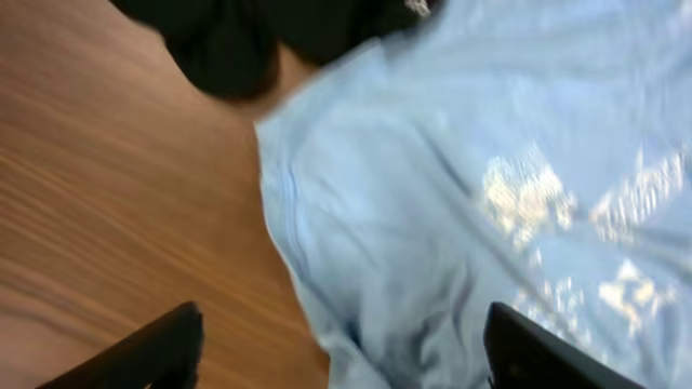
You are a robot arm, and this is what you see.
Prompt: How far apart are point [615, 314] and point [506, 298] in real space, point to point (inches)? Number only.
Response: 4.3

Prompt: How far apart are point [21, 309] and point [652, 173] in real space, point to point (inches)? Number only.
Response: 19.3

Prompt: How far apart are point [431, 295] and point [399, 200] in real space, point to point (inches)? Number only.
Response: 3.4

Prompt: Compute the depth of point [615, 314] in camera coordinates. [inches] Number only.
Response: 12.1

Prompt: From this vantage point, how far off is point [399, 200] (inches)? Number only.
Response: 10.3

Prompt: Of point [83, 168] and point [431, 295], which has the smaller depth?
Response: point [83, 168]

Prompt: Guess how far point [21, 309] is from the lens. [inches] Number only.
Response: 9.8

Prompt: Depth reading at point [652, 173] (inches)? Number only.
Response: 11.0

